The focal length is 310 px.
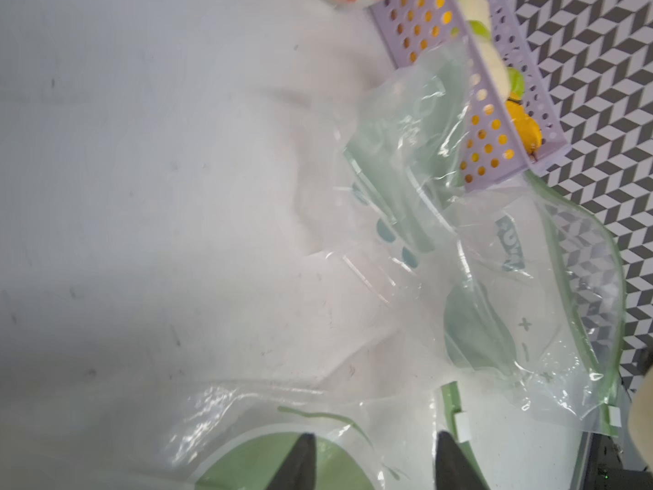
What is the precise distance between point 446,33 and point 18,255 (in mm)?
326

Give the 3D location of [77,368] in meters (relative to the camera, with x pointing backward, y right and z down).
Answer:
(-0.116, -0.088, 0.042)

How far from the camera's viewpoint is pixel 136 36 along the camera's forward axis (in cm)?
17.0

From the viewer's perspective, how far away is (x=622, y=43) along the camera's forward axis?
1.494 feet

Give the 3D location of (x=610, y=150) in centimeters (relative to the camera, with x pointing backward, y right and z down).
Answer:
(-49.0, 48.9, -15.3)

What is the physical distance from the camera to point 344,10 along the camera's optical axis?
0.999ft

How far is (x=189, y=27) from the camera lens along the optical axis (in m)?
0.191

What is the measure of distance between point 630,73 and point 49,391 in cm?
73.4

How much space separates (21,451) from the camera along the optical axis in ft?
0.338

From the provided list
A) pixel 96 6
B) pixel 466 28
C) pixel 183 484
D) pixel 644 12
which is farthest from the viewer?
pixel 644 12

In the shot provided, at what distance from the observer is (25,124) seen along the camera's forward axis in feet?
0.433

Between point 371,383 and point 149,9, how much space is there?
0.231 metres

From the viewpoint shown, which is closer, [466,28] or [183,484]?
[183,484]

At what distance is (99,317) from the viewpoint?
0.125 m

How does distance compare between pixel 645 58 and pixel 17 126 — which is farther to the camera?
pixel 645 58

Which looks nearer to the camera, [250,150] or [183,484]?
[183,484]

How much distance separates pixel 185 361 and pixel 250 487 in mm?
58

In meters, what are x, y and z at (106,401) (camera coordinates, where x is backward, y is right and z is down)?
(-0.118, -0.079, 0.054)

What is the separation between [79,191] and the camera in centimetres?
13.4

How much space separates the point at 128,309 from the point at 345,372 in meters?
0.114

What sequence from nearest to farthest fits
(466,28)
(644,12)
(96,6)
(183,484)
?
(183,484) < (96,6) < (466,28) < (644,12)

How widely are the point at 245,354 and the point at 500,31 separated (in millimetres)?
536

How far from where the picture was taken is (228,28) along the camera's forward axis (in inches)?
8.19
